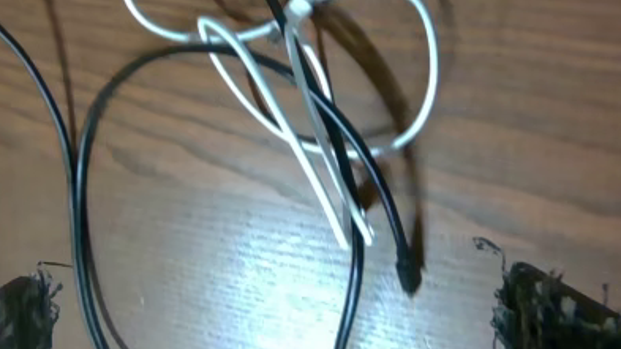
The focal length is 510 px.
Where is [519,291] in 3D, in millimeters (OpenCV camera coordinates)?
(36, 20, 96)

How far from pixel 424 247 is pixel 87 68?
0.192m

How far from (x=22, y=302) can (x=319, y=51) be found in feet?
0.572

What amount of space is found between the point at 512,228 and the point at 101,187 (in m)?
0.206

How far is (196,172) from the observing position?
25.9cm

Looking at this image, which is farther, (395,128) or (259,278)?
(259,278)

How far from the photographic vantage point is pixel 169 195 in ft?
0.872

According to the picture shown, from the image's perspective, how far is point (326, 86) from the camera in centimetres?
23.3

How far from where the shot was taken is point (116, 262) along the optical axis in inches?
11.17

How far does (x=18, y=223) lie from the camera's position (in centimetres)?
29.4

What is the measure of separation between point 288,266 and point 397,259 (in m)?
0.054

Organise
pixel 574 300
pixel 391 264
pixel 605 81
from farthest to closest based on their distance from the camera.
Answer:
pixel 391 264 → pixel 605 81 → pixel 574 300

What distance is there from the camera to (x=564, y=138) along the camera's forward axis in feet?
0.715

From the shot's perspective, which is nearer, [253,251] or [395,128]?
[395,128]

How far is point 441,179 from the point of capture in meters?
0.233

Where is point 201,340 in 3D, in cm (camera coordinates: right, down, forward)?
(-6.0, 9.0, 28.2)

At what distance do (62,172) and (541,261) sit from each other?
0.805ft

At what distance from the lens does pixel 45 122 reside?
0.898ft

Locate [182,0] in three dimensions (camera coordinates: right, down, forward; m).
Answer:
(-0.062, -0.085, 0.240)

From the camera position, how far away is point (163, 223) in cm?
27.1

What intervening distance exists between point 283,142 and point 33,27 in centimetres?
15.3

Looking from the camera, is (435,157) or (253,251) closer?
(435,157)

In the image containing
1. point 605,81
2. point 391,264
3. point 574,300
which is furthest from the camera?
point 391,264
